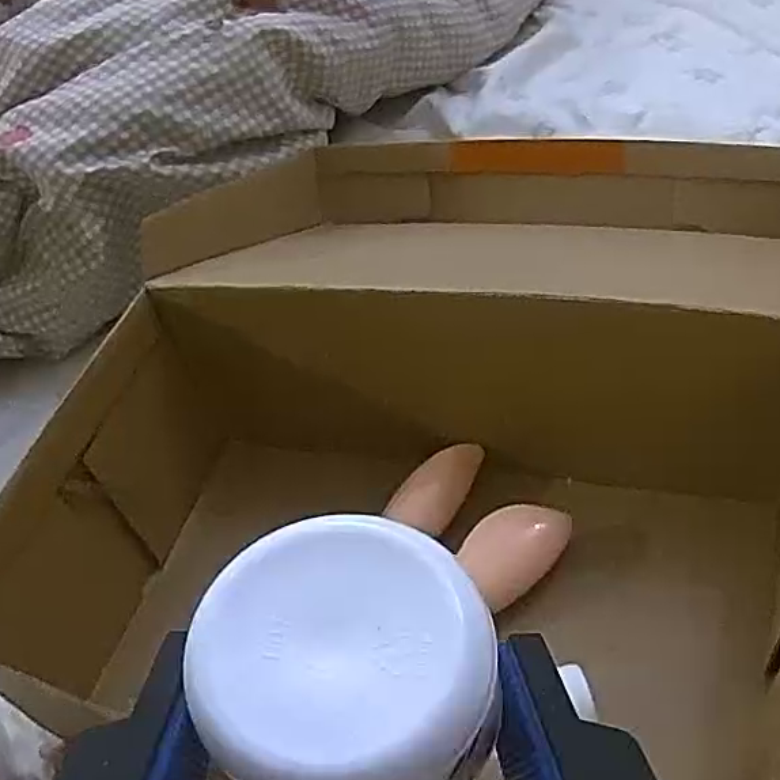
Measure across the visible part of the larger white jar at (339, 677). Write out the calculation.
Real size ≈ 3.8 cm
Endpoints: (185, 682), (496, 672)
Apparent size = sqrt((496 - 185)^2 + (682 - 672)^2) = 311 px
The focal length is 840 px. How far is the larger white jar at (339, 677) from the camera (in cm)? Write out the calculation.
Distance = focal length * real size / apparent size = 840 * 3.8 / 311 = 10.3 cm
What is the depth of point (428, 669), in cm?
9.4
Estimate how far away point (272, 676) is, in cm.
9.6
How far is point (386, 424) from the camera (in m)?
0.37
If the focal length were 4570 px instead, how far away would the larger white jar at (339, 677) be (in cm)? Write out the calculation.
Distance = focal length * real size / apparent size = 4570 * 3.8 / 311 = 55.8 cm
